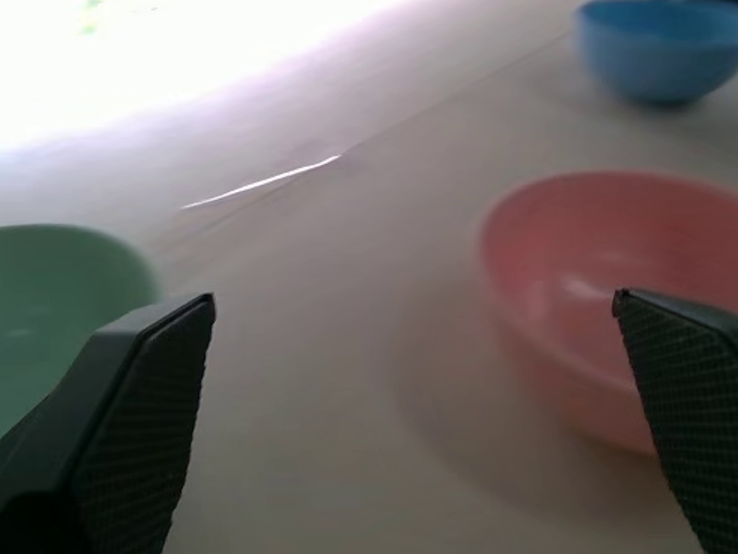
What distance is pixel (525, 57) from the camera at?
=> 50.9 cm
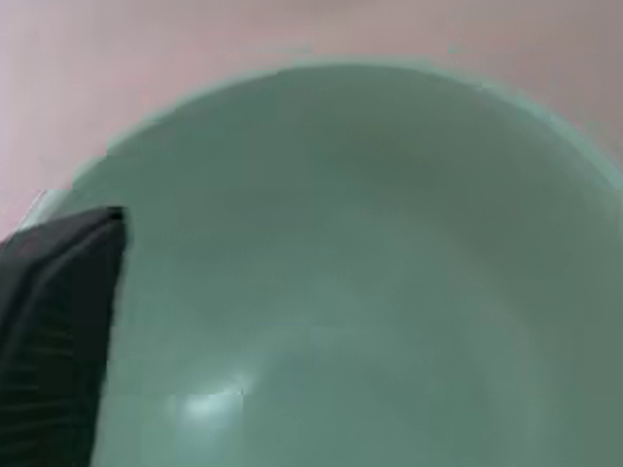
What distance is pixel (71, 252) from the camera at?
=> 8.4 cm
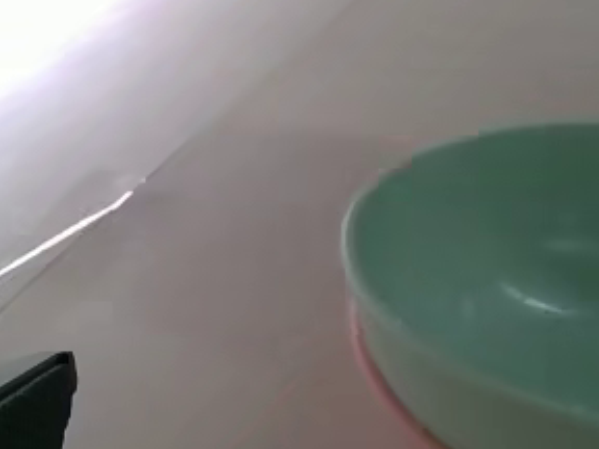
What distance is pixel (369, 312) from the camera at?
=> 18.6 cm
